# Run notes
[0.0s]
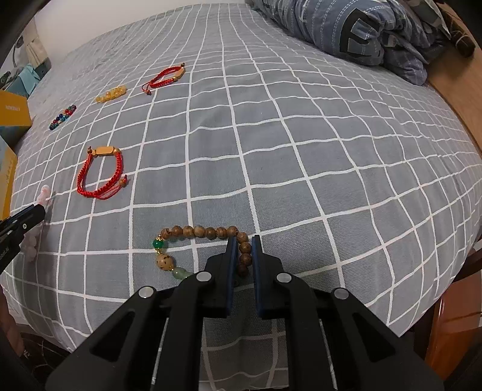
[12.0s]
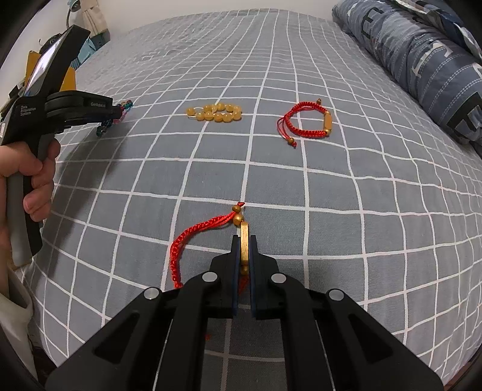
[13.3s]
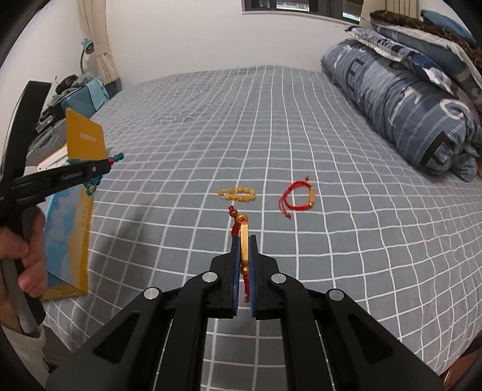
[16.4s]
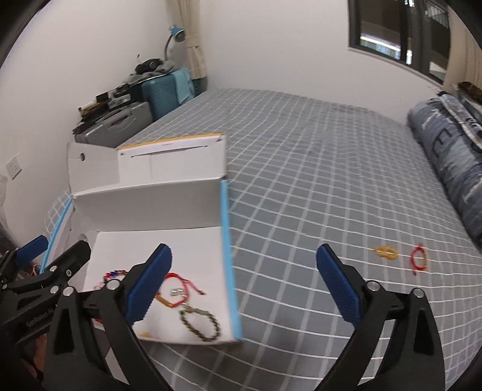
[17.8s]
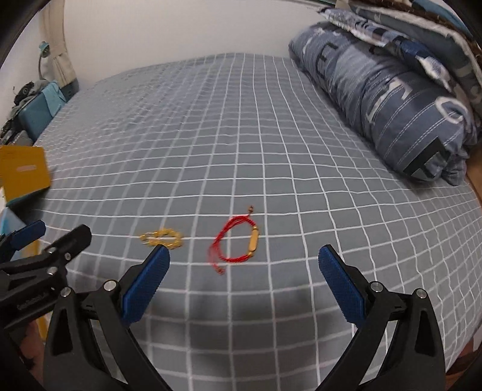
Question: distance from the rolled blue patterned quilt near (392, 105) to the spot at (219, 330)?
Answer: About 19.2 inches, straight-line.

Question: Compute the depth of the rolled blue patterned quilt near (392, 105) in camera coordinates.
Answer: 10.4 inches from the camera.

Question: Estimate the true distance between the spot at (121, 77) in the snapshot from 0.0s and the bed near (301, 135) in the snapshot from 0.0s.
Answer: About 14.6 inches, straight-line.

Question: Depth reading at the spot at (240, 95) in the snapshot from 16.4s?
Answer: The depth is 41.5 inches.

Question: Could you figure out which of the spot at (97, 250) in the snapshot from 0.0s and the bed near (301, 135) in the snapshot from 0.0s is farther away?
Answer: The bed near (301, 135) in the snapshot from 0.0s is farther.

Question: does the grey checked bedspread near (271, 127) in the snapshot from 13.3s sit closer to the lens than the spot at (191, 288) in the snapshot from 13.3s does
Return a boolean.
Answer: false

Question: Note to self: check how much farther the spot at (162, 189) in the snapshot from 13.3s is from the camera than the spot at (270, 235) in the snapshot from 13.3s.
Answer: Depth difference is 3.1 inches.

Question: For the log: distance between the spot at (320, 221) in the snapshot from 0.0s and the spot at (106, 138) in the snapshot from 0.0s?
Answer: About 9.7 inches apart.

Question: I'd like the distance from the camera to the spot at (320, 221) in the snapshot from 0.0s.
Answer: 5.0 inches or so.

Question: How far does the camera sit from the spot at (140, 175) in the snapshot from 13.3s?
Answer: I'd estimate 14.8 inches.

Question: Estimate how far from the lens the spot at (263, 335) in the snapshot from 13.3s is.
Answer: The spot at (263, 335) in the snapshot from 13.3s sits about 6.6 inches away.

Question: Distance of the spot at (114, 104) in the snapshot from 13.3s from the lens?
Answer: About 33.2 inches from the camera.

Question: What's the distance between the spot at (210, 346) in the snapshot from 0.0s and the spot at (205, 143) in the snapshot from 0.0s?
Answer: My estimate is 6.5 inches.

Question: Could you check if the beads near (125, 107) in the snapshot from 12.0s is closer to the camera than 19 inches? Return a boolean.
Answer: true

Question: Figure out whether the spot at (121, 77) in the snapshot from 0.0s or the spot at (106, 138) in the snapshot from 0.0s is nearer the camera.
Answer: The spot at (106, 138) in the snapshot from 0.0s is nearer the lens.

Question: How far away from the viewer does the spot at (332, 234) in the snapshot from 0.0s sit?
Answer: Its depth is about 4.8 inches.

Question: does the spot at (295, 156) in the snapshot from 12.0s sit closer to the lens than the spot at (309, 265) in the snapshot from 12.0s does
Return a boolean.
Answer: false

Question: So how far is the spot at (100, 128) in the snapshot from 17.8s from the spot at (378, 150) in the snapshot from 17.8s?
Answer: About 33.6 inches.

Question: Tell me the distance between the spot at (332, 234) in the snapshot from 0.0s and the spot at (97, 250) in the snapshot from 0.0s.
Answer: I'd say 7.2 inches.

